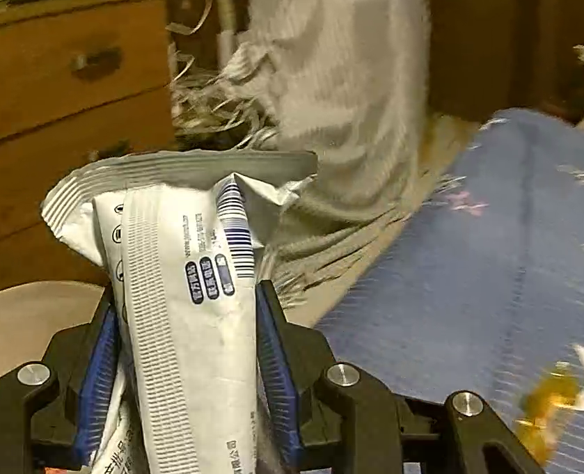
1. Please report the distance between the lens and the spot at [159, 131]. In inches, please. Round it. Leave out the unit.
31
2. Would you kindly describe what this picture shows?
A black gripper with blue pads holds a crumpled white packet with printed text, in front of a blue patterned fabric, a pale draped cloth with fringe and wooden drawers.
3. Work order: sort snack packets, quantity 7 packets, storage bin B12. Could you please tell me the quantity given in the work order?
The work order gives a quantity of 7 packets.
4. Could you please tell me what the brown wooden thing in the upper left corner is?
A set of drawers
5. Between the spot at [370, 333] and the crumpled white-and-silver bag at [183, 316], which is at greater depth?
spot at [370, 333]
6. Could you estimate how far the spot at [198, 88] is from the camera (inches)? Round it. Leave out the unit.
41
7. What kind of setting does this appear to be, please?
An indoor room in a home
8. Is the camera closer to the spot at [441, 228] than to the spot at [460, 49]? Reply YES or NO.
YES
